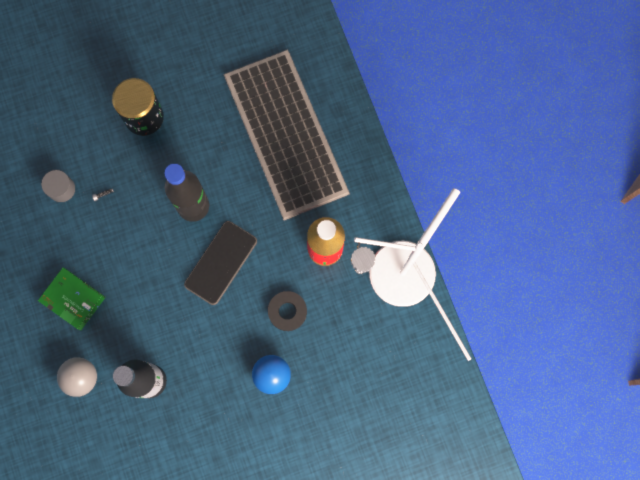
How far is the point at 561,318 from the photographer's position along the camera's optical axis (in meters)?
2.556

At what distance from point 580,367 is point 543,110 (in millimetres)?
759

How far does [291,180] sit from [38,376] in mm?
570

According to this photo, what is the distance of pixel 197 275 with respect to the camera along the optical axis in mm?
1622

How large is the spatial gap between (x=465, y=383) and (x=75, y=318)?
0.699 metres

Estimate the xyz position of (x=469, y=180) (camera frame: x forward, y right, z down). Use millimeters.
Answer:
(2629, 436, -174)

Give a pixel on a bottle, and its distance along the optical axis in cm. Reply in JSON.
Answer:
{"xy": [140, 379], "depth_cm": 142.2}

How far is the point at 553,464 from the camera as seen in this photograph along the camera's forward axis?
8.135 feet

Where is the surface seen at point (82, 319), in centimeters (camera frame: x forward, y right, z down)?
(158.7, -41.8, 14.0)

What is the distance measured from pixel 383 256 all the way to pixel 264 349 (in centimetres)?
27.1

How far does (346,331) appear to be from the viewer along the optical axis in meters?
1.614

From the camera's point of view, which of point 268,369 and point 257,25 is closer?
point 268,369

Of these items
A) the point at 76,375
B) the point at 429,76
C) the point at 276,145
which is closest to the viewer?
the point at 76,375

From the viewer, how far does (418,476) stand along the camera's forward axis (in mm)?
1568

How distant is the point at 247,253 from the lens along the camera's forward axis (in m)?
1.631

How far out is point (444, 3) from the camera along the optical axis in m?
2.733

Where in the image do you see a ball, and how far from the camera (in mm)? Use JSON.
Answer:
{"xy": [271, 374], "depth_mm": 1532}

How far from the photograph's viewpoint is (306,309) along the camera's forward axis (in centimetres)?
160.2

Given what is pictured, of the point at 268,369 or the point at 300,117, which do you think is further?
the point at 300,117
